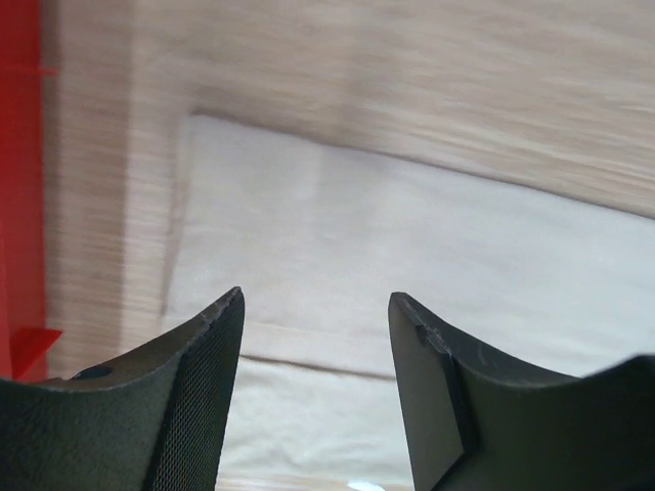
Q: So how far away from us is pixel (296,167) in this picture?
Options: 6.8 centimeters | 3.7 centimeters | 12.4 centimeters | 22.6 centimeters
A: 22.6 centimeters
Q: Using depth, how far is pixel (385,21) from pixel (294,346)?
Options: 19.8 centimeters | 2.5 centimeters | 5.0 centimeters | 10.0 centimeters
A: 19.8 centimeters
Q: Depth difference? pixel (555,210) vs. pixel (385,21).
Options: 4.2 centimeters | 7.4 centimeters
A: 4.2 centimeters
Q: Next: pixel (207,367) or pixel (575,187), which is closer to the camera?
Options: pixel (207,367) | pixel (575,187)
A: pixel (207,367)
Q: I want to know how far pixel (555,210) is from pixel (575,187). (in centimetres)
A: 1.8 centimeters
